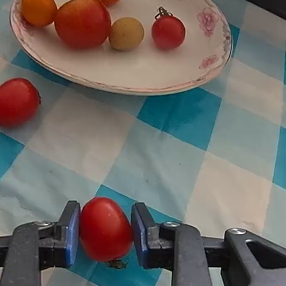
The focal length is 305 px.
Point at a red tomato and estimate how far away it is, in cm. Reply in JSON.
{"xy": [104, 235], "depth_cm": 13.2}
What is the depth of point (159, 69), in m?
0.237
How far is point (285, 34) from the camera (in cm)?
29.6
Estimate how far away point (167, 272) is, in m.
0.164
